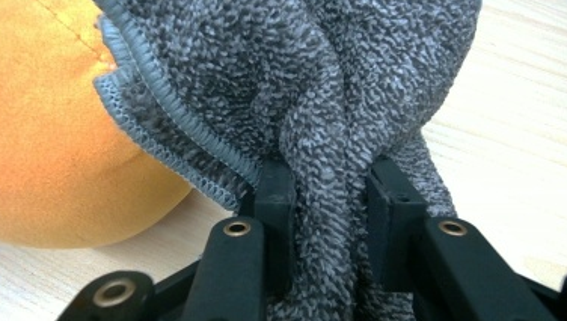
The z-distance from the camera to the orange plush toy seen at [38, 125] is 113 mm.
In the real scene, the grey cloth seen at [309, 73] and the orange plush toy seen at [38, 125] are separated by 96 mm, point to point.
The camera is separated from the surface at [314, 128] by 80 mm.
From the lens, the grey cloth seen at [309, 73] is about 79 mm away.
